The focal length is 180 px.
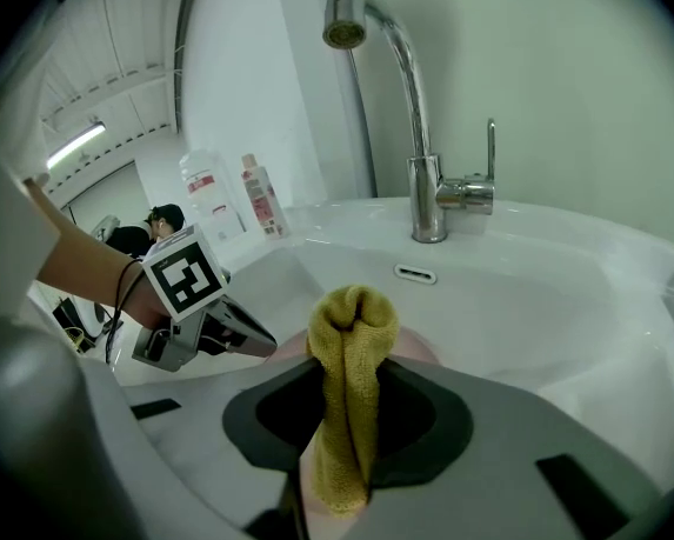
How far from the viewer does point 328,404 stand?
8.7 centimetres

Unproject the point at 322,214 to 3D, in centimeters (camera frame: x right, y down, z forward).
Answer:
(-3.3, -12.8, 40.0)

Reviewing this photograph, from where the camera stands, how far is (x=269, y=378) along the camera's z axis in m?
0.071

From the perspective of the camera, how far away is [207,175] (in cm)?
104.5

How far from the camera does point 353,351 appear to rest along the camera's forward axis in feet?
0.281

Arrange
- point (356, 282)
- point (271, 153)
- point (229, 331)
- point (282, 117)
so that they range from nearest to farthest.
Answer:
point (229, 331), point (356, 282), point (282, 117), point (271, 153)

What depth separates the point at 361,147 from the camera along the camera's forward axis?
0.429m

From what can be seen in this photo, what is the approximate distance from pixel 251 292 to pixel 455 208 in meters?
0.378

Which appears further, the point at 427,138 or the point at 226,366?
the point at 226,366

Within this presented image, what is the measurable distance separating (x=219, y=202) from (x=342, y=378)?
1.502 m

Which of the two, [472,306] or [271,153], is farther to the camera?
[271,153]

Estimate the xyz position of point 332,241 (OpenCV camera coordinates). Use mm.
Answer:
(-8, -48, 300)

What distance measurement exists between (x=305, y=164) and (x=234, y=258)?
11.16 inches

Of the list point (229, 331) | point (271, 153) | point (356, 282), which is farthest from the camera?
point (271, 153)

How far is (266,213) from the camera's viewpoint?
0.412 m

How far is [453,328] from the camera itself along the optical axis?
7.02 inches

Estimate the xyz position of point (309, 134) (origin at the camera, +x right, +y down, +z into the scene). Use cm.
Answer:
(-6.3, -29.6, 33.5)

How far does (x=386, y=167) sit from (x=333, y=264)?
0.304 meters

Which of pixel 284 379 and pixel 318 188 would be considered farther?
pixel 318 188

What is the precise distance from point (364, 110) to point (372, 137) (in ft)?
0.260

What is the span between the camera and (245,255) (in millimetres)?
395

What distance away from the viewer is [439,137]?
28.2 centimetres

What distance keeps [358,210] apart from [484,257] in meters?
0.231
